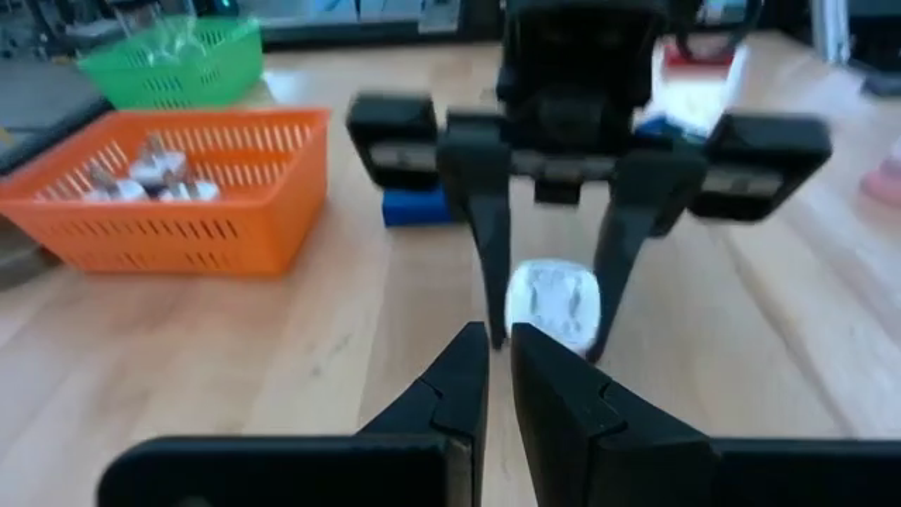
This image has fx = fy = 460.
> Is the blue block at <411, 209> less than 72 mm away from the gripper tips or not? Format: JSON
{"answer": false}
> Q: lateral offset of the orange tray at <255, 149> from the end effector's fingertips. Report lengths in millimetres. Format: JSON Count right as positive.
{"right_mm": -144}
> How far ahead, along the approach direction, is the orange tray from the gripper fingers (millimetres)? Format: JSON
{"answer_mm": 214}
